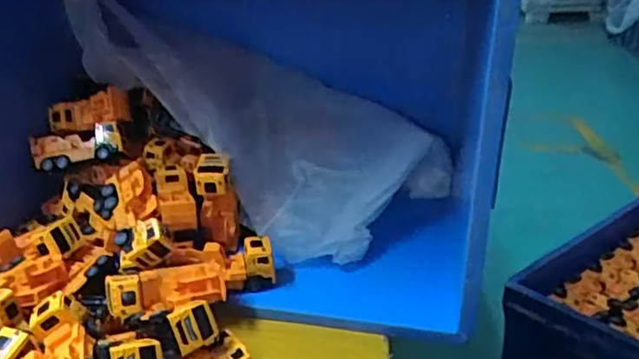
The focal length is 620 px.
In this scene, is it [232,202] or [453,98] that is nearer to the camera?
[232,202]

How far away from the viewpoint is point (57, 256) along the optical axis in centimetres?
57.2

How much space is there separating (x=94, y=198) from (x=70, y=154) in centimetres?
7.6

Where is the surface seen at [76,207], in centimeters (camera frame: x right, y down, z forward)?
(-26.2, 3.0, 64.2)

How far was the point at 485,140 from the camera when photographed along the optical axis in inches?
19.01

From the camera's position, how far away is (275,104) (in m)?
0.725

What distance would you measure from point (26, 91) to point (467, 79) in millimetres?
545

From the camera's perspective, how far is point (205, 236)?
656 millimetres

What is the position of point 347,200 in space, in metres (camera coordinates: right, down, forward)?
(0.029, 0.023, 0.667)

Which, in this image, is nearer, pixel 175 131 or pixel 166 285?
pixel 166 285

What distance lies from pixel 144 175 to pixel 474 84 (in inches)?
15.79

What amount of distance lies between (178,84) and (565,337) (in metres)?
0.623

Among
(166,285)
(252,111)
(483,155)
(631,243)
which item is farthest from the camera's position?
(631,243)

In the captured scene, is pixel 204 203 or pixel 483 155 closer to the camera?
pixel 483 155

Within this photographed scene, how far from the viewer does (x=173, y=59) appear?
0.661 metres

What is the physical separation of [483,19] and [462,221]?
0.766 feet

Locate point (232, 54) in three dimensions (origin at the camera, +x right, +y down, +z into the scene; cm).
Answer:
(-10.0, -14.3, 70.7)

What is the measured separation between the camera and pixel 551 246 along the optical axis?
2718 mm

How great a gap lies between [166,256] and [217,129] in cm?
15.8

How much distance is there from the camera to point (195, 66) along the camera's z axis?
26.62 inches

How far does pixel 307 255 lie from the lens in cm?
63.8

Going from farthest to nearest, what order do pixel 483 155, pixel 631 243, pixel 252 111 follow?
pixel 631 243 > pixel 252 111 > pixel 483 155

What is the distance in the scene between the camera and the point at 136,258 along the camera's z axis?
21.76 inches
